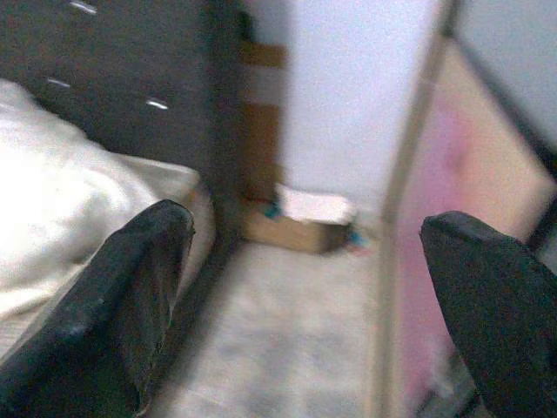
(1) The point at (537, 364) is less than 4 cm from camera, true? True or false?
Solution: False
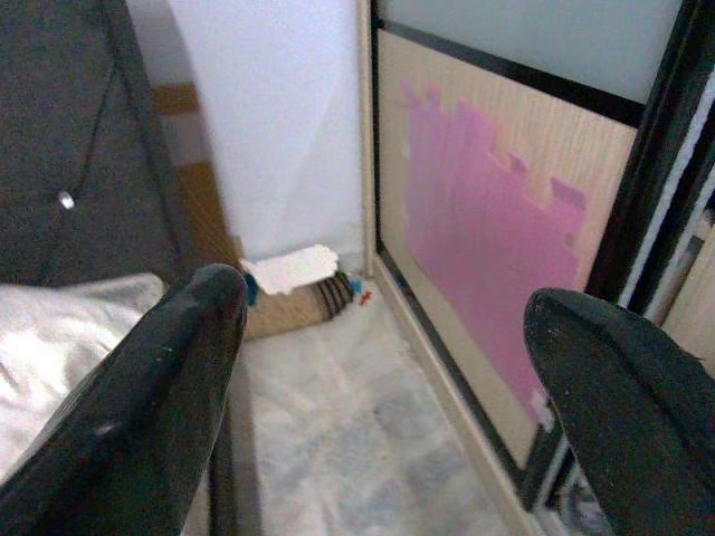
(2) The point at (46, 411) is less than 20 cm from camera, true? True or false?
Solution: False
